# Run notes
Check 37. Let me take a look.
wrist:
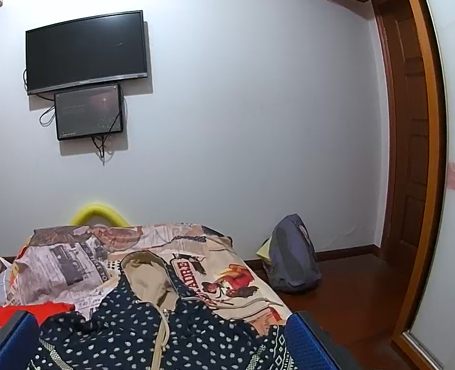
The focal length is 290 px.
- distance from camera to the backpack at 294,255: 1.7 metres
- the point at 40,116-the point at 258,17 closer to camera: The point at 40,116
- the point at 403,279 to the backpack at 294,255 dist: 0.9 metres
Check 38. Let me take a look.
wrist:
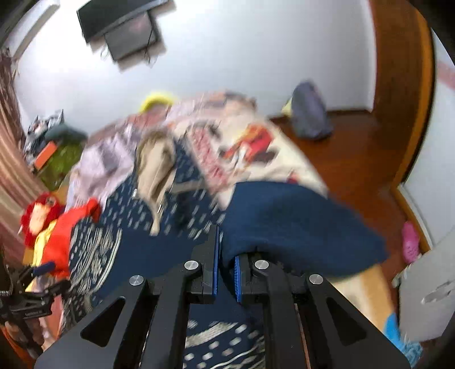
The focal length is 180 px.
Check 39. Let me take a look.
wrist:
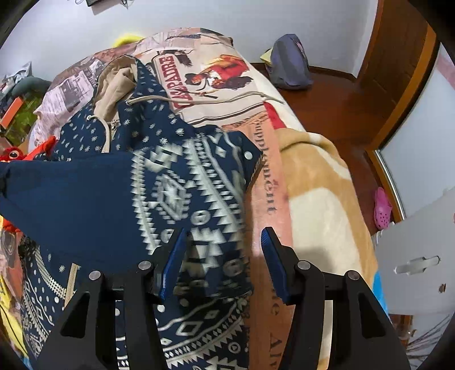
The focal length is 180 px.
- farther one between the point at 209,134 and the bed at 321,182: The point at 209,134
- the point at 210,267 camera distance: 0.1 metres
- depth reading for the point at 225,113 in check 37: 1.8 metres
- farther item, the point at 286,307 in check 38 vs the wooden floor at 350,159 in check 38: The wooden floor at 350,159 in check 38
